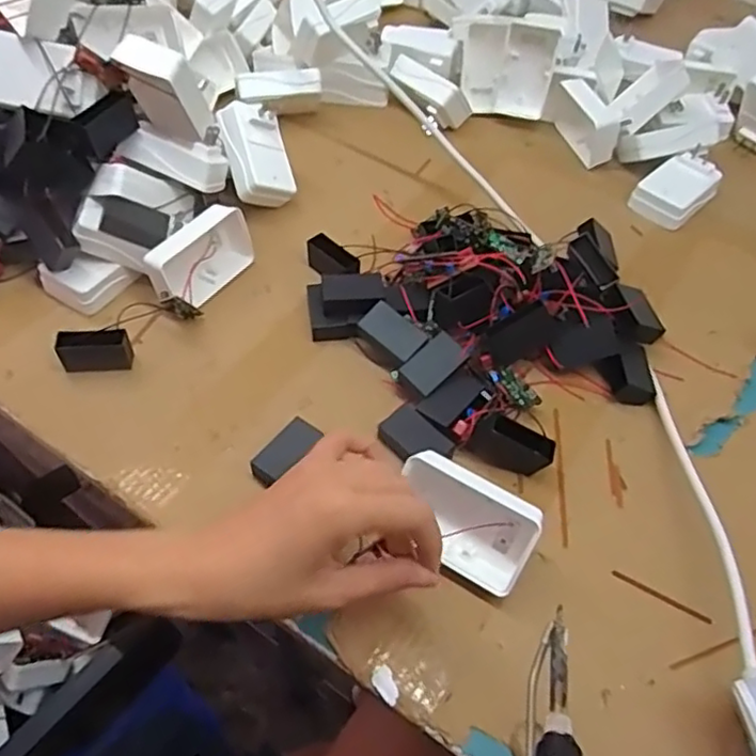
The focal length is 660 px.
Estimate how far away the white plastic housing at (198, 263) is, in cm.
54.1
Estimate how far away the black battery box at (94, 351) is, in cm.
49.6
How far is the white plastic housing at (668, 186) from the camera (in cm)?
65.4
